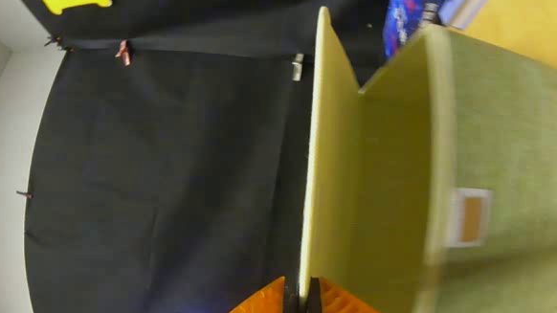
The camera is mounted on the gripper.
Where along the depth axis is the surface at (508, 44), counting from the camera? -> 285 mm.
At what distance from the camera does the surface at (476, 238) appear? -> 142 mm.
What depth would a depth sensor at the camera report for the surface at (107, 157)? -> 1145 mm.
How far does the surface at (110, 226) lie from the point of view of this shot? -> 1044 mm.
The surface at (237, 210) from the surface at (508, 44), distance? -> 902 mm.
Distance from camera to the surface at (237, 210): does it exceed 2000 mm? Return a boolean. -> False
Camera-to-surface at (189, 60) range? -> 1208 mm.
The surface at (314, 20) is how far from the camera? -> 958 mm.
